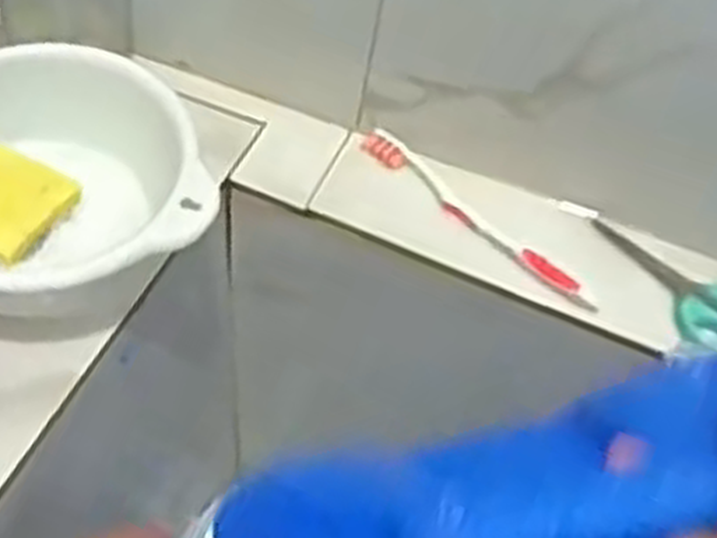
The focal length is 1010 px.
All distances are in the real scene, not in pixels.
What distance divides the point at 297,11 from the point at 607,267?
25.3cm

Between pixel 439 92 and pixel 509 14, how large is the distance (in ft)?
0.267

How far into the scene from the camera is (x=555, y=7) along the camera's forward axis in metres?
0.621

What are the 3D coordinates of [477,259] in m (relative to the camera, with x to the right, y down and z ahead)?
(0.067, -0.008, 0.692)

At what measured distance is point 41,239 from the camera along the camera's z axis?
63.2 cm

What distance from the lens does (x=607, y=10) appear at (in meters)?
0.610

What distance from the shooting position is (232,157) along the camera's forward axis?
2.358 ft

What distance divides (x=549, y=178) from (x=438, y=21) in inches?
4.92

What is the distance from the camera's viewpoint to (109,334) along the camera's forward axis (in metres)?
0.614

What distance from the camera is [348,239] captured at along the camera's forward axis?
704 mm

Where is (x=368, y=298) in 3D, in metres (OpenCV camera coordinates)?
(0.002, 0.018, 0.706)

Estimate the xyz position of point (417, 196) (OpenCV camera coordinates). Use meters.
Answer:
(0.033, -0.049, 0.712)

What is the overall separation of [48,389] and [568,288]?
12.58 inches

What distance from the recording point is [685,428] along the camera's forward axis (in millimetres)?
463

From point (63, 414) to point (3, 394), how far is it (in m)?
0.038

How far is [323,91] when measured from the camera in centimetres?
73.7

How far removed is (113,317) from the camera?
620 mm

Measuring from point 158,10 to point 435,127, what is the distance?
0.696ft
